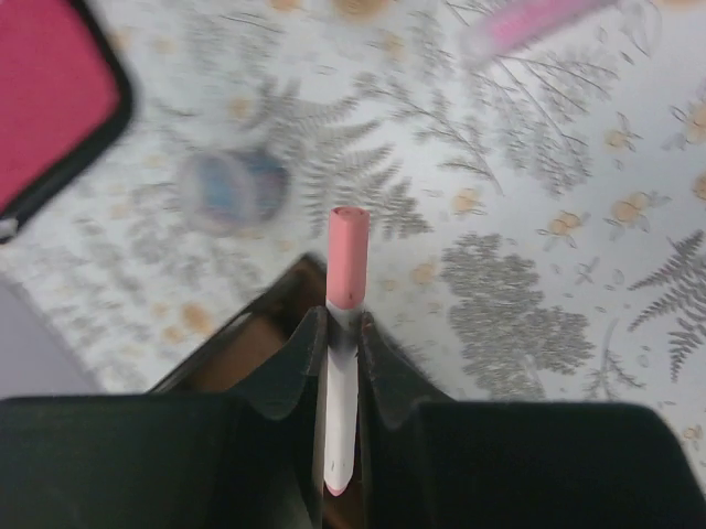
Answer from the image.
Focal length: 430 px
- Can you tell if the point at 189,122 is closer to the camera than the point at 629,353?
= nope
- please estimate depth for the point at 338,409
(in cm) Leave out the unit.
= 15.7
- whats closer to the camera the point at 348,403 or the point at 450,36
= point at 348,403
- Measure the point at 189,122 to the point at 319,45, straight line. (in cm) Leave out the unit.
= 12.3
- Report the depth value at the point at 224,342. (in cm) Leave out the unit.
= 27.2
- How much distance separates the camera from the point at 319,45 (cm)? Leave out the unit.
= 28.9
